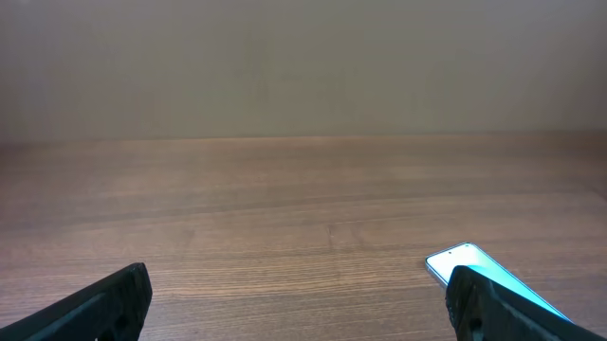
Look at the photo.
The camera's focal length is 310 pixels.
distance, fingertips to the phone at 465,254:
30 centimetres.
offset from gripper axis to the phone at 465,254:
Right 18 centimetres and down 16 centimetres.
